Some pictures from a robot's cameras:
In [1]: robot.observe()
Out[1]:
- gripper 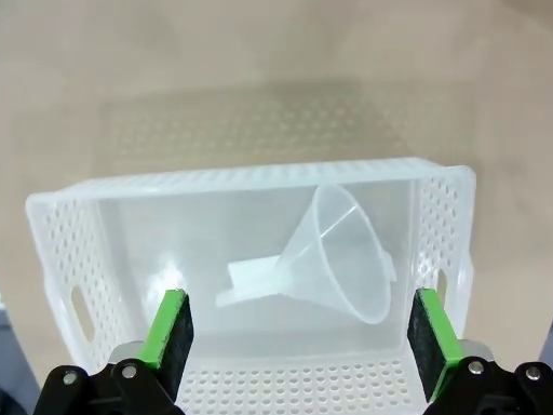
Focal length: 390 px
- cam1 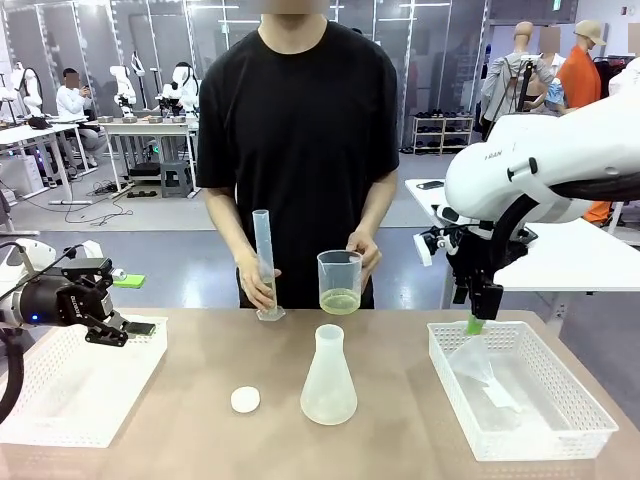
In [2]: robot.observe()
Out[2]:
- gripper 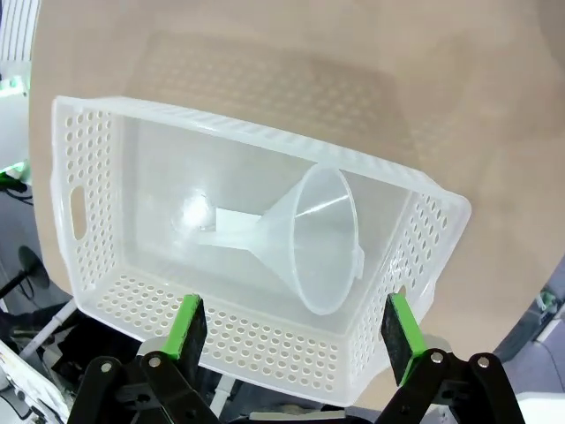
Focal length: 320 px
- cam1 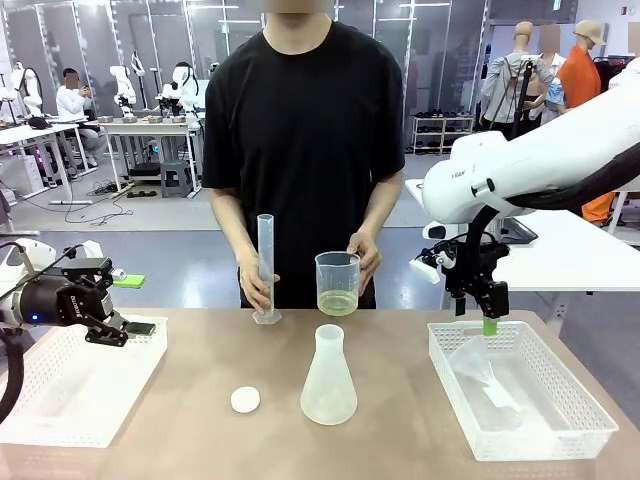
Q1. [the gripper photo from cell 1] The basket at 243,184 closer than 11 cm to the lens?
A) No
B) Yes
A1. A)

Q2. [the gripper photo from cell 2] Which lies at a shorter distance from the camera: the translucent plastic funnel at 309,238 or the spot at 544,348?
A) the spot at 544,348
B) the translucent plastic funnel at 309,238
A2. B)

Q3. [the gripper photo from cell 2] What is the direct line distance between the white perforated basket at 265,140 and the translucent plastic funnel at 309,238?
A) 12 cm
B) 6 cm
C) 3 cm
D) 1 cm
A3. A)

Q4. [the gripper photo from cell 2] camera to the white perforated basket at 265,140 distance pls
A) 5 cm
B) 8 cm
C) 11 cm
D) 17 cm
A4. D)

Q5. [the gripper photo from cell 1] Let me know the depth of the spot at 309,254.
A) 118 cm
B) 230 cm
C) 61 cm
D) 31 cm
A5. D)

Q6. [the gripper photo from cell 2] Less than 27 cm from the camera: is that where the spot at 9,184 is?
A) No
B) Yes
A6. A)

